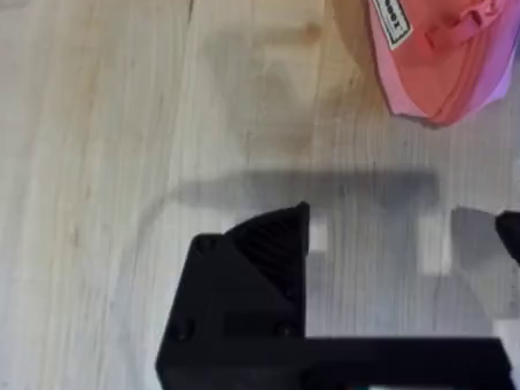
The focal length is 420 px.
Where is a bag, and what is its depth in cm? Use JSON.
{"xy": [444, 46], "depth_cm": 21.5}
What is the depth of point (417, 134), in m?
0.278
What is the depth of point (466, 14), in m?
0.196
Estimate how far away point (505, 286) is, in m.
0.269
